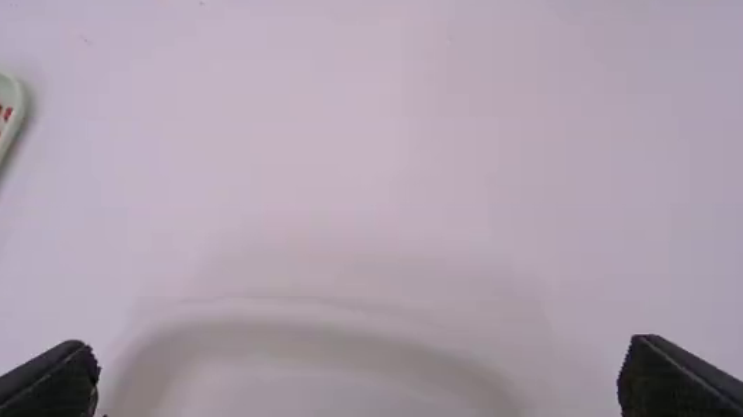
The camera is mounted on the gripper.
Query: Seen from my wrist camera, is the white dish at (329, 386) above or below my line, and how far (centimetres)? A rough figure will do.
Result: 13 down
Query: How far forward of the tool tip is the white dish at (329, 386), along the tool axis (centimetres)? A rough figure will do. Number only.
Result: 12
Query: left or right of the gripper, the white dish at (329, 386)?
Result: left
